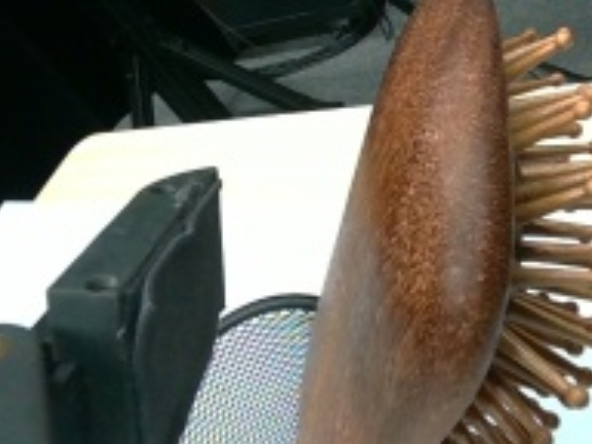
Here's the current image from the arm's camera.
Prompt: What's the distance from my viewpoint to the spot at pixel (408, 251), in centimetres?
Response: 8.6 centimetres

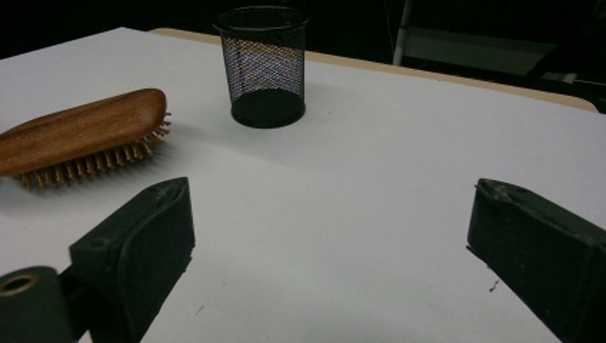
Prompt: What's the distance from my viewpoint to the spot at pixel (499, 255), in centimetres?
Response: 7.9 centimetres

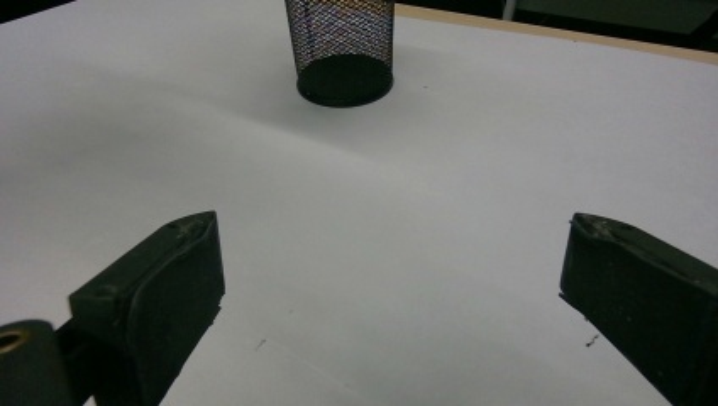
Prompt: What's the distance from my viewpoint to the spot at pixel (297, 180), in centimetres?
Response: 23.7 centimetres

